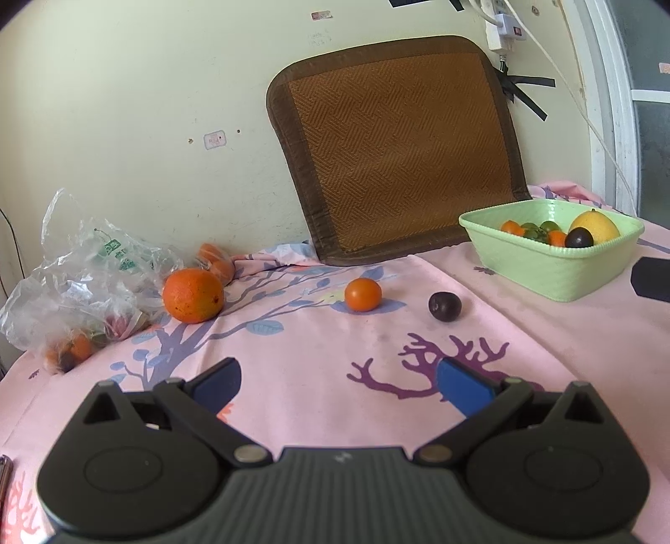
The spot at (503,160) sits 45 centimetres from the camera.
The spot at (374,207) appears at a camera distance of 47 centimetres.
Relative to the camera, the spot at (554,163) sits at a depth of 49 centimetres.
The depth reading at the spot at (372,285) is 27 centimetres.
